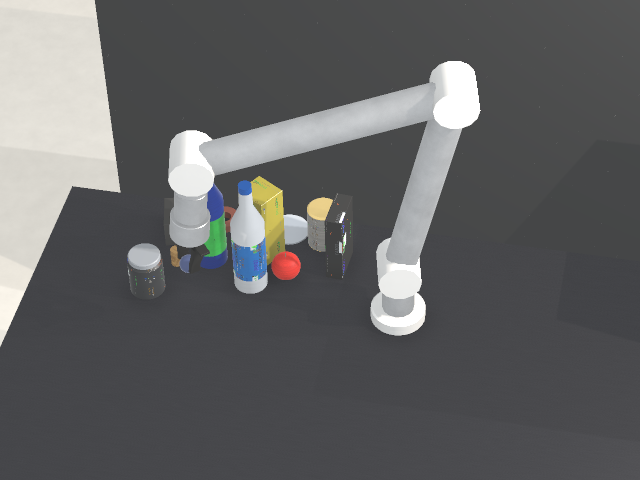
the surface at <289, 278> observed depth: 13 ft
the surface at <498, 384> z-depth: 13 ft
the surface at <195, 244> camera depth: 12 ft
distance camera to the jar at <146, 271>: 13 ft
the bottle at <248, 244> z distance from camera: 13 ft
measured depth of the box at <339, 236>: 13 ft
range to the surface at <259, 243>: 13 ft
